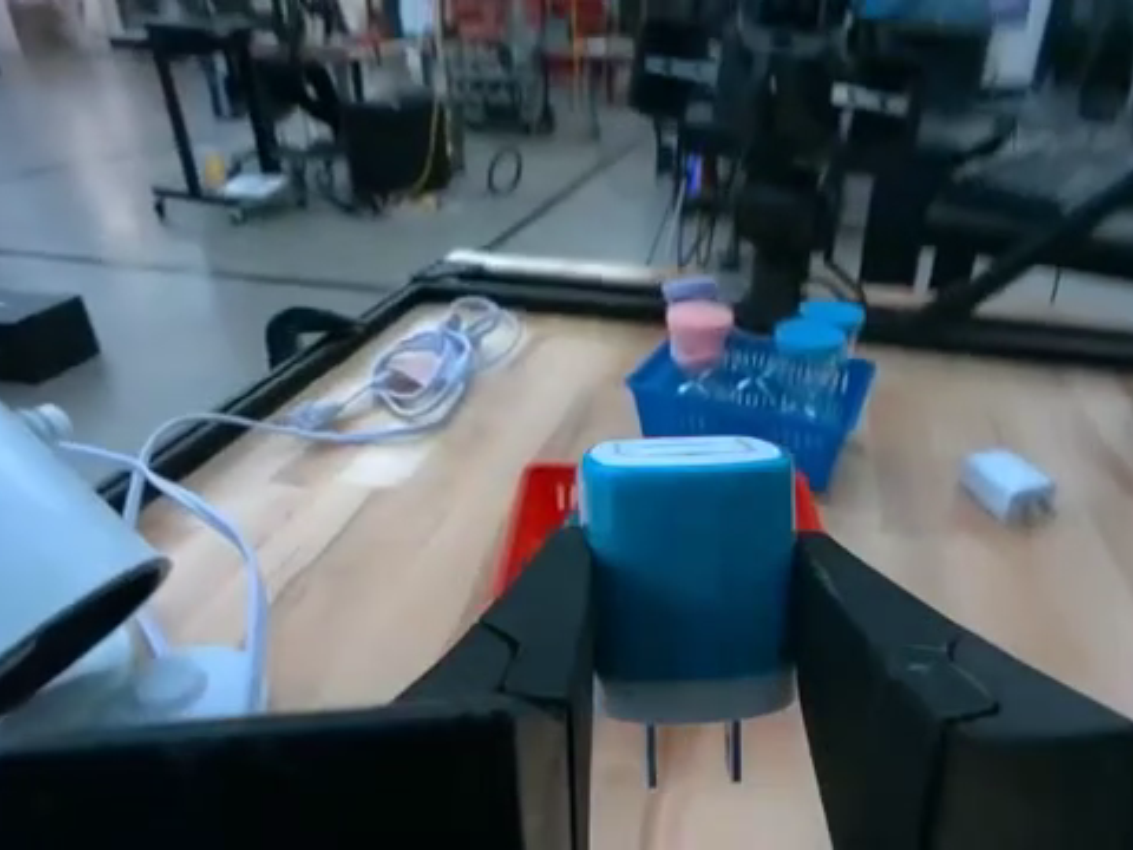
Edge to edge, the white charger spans 2 in.
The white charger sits 19 in from the camera.
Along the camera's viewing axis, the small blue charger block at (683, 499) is 4 in out.
